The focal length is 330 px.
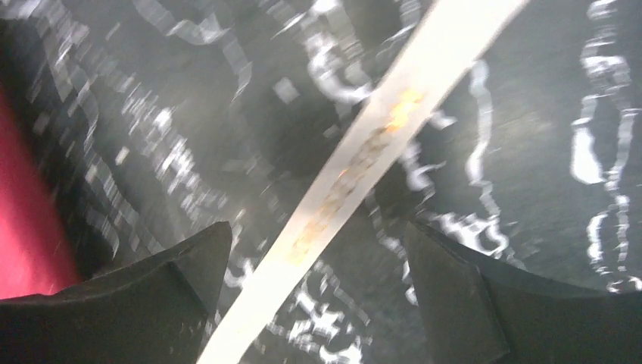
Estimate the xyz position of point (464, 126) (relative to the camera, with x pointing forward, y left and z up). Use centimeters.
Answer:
(14.1, -6.2, 2.6)

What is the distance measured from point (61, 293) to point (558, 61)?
0.564ft

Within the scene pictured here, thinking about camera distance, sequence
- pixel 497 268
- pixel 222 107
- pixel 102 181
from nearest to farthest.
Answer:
pixel 497 268, pixel 222 107, pixel 102 181

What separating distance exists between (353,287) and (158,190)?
124 mm

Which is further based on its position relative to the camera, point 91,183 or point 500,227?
point 91,183

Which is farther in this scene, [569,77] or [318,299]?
[318,299]

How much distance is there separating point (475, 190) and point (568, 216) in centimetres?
4.4

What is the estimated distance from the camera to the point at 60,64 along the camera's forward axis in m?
0.16

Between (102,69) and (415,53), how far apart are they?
148 mm

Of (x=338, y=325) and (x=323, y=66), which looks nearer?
(x=323, y=66)

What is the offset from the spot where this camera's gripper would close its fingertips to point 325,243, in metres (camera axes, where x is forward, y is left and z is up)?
(0.031, -0.010, -0.014)

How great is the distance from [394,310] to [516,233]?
0.08 metres

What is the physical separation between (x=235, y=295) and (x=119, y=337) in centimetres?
14.9

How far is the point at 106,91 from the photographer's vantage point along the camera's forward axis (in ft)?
0.54

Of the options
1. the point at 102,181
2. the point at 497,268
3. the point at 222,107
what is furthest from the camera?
the point at 102,181

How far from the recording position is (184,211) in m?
0.19

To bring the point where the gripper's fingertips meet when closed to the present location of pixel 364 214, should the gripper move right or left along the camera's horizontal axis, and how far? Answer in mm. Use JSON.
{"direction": "right", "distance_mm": 30}

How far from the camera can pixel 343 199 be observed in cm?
16.7

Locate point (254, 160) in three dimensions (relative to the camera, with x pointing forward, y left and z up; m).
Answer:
(0.166, 0.034, 0.013)

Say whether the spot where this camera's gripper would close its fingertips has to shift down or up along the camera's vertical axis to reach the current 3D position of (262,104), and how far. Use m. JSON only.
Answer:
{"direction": "up", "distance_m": 0.055}

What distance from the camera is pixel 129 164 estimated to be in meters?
0.18

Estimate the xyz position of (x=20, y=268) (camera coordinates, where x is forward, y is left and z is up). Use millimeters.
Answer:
(170, 157, -44)

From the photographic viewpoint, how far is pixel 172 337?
0.09 metres

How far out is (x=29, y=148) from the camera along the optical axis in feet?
0.62

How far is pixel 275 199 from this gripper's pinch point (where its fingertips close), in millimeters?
31

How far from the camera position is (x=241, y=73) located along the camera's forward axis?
149 millimetres

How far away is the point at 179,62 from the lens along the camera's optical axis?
0.15m
